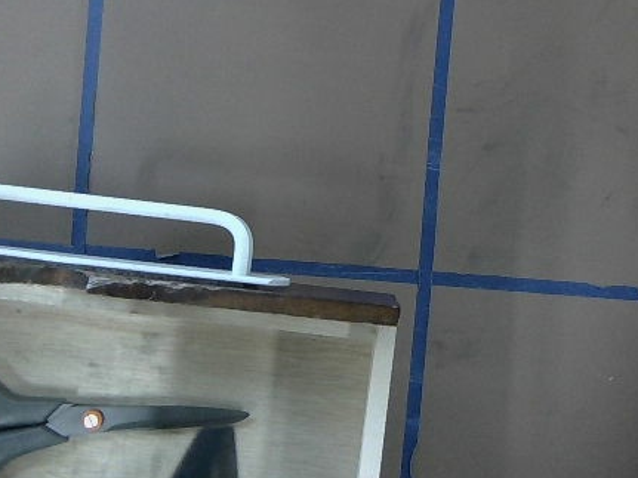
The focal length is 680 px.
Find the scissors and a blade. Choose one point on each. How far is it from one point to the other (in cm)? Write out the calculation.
Scissors: at (9, 425), depth ≈ 35.7 cm
Blade: at (71, 421), depth ≈ 35.9 cm
Gap across the image ≈ 3.2 cm
Depth gap = 35.9 − 35.7 = 0.2 cm
Total distance = √(gap across the image² + depth gap²) = √(3.2² + 0.2²) = 3.2 cm
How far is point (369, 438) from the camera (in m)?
0.36
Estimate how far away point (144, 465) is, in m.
0.36
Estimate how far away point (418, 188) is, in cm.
48.4
